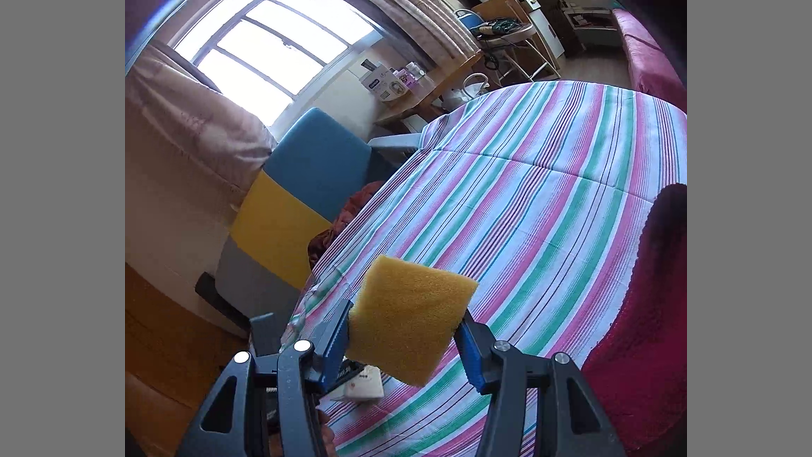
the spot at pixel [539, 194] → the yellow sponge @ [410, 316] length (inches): 8.4
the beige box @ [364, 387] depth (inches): 8.0
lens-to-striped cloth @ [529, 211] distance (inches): 8.3
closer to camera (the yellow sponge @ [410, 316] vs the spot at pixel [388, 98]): yellow sponge @ [410, 316]
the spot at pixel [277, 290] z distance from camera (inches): 37.0
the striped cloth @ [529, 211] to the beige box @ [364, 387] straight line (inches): 10.7
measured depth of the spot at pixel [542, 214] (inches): 7.7
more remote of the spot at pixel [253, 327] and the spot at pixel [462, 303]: spot at pixel [253, 327]
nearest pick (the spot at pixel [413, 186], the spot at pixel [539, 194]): spot at pixel [539, 194]
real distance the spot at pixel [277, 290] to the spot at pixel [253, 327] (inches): 36.8
